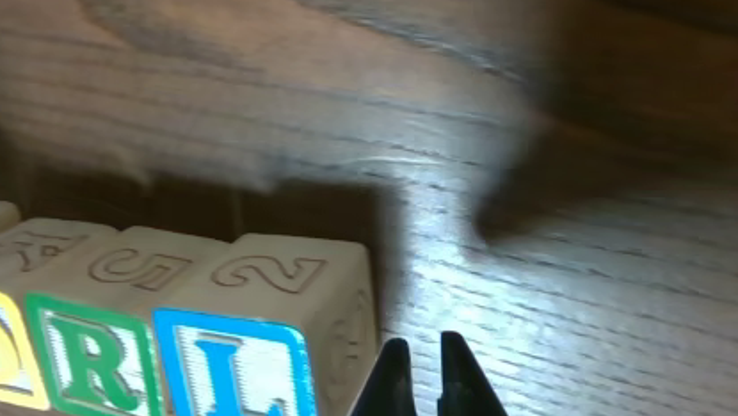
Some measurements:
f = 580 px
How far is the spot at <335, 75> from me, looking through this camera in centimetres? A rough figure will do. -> 11 cm
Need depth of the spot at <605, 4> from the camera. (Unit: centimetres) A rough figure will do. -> 9 cm
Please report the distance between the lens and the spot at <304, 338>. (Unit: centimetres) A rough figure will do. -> 9 cm
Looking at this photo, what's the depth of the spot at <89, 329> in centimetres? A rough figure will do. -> 11 cm
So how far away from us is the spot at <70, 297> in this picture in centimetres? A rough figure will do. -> 11 cm
